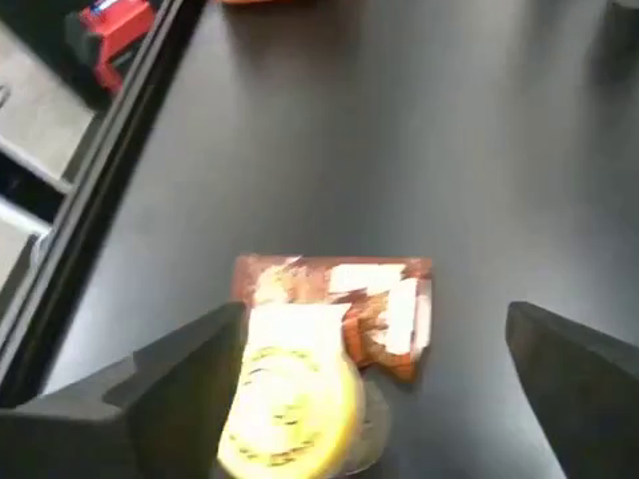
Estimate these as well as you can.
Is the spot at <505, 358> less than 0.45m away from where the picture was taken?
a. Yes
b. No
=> a
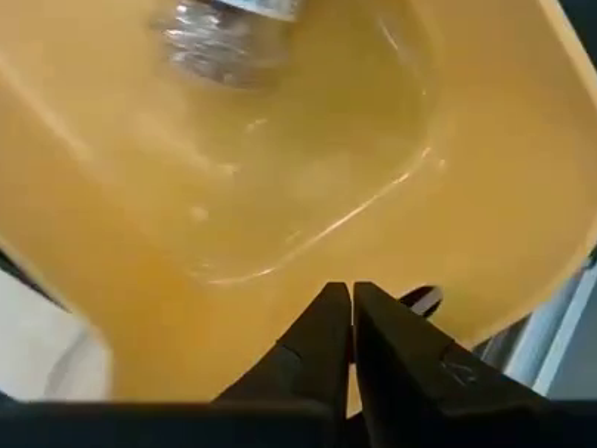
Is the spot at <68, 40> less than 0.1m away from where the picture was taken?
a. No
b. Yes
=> a
